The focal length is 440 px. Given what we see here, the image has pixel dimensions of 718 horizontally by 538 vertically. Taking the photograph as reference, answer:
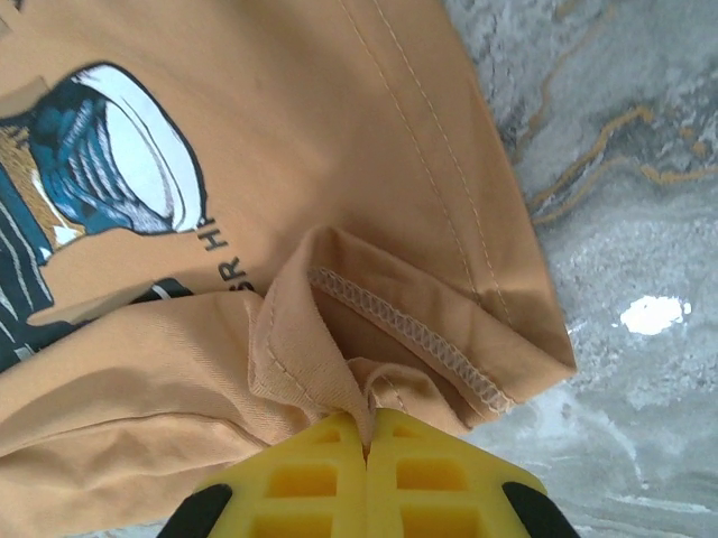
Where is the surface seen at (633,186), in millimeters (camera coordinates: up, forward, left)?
(19, 98, -62)

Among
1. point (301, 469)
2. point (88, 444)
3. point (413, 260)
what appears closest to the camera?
point (301, 469)

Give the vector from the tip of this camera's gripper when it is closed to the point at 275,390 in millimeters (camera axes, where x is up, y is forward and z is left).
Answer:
(7, 8, 21)

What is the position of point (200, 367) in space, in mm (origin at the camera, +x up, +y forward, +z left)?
(-31, 137, 50)

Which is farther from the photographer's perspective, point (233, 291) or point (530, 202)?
point (233, 291)

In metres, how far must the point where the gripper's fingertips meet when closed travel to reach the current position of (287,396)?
0.02

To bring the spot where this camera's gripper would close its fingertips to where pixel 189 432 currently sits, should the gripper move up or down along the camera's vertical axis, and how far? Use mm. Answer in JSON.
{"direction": "down", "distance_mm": 21}

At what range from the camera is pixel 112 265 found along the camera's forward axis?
0.458 ft

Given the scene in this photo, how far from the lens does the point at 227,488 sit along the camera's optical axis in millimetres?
64

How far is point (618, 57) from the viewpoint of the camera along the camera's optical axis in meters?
0.09

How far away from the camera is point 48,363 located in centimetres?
15.8

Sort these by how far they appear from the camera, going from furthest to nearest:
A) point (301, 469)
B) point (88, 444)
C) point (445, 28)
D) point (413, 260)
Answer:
point (88, 444), point (413, 260), point (445, 28), point (301, 469)

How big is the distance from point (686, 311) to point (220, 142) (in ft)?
0.41

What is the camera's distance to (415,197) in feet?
0.36

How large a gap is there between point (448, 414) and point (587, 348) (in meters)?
0.04

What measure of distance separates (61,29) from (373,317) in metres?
0.11

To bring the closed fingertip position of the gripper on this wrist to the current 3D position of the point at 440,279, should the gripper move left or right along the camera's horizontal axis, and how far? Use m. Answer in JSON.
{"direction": "right", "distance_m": 0.020}

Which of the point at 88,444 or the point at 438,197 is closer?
the point at 438,197

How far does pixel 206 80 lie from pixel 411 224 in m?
0.06

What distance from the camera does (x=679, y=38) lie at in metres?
0.09

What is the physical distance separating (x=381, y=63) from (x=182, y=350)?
0.10 meters

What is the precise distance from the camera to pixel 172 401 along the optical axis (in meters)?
0.15

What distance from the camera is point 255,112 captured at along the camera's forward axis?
0.11 meters

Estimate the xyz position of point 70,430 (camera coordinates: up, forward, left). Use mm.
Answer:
(-60, 162, 109)

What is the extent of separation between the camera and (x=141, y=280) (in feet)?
0.46

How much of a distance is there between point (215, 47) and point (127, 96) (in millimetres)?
31

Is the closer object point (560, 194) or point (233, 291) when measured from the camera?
point (560, 194)
